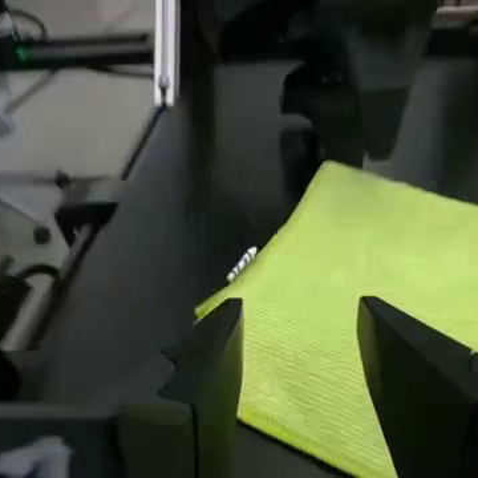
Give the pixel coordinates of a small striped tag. (243, 260)
